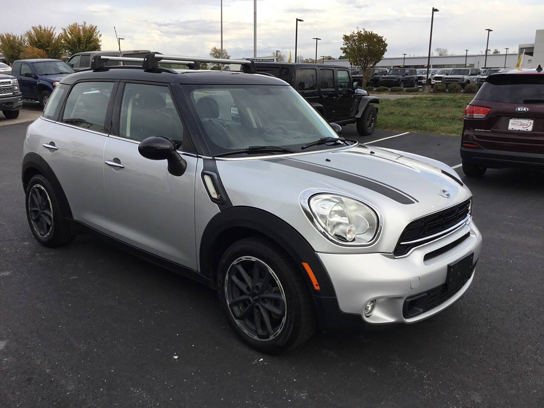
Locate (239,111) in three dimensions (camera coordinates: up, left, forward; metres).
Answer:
(0.68, 0.24, 3.51)

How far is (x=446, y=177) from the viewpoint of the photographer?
3.23 meters

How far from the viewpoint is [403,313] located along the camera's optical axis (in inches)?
100

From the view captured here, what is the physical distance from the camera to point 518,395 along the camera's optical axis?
2523 mm

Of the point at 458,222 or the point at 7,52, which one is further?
the point at 7,52

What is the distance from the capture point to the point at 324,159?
3.20 meters

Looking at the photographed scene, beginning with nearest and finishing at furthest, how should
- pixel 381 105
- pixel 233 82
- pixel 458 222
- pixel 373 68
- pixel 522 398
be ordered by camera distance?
1. pixel 522 398
2. pixel 458 222
3. pixel 233 82
4. pixel 381 105
5. pixel 373 68

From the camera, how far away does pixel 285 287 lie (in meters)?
2.63

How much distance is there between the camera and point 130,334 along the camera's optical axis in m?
3.10

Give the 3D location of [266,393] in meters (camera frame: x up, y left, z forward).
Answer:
(-1.02, 0.03, 2.54)

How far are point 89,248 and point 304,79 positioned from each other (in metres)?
7.46

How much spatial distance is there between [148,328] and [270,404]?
112 centimetres

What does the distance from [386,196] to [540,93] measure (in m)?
4.95

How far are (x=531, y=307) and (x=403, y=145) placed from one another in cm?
806

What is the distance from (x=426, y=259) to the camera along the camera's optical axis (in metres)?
2.64

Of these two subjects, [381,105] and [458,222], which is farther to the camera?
[381,105]

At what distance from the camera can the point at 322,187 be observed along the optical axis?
8.76ft

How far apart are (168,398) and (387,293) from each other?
128 centimetres

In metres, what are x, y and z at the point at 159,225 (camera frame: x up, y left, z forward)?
(-0.15, 0.79, 3.31)

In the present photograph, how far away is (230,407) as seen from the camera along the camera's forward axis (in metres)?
2.43

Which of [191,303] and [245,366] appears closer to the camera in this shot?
[245,366]

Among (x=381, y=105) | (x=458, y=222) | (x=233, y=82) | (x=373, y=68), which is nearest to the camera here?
(x=458, y=222)

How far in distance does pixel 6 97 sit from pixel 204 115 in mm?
13829
